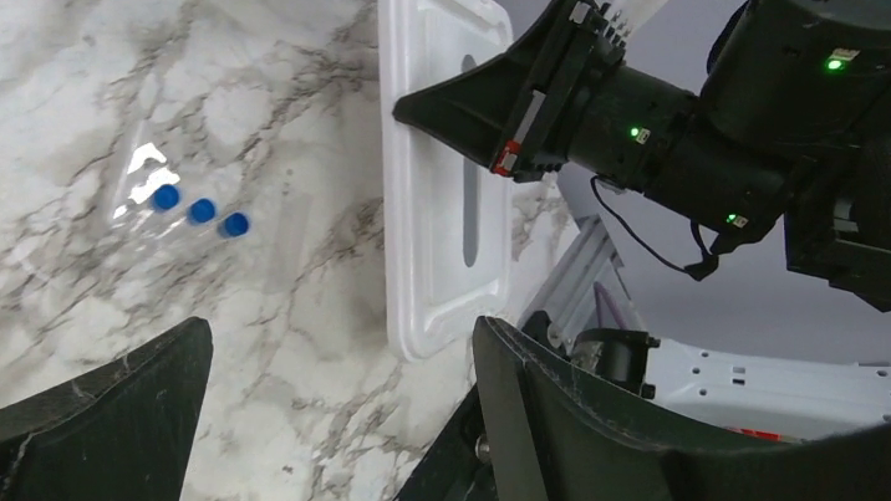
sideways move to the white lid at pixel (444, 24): Right 0.064 m
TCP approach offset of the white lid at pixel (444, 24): 0.304 m
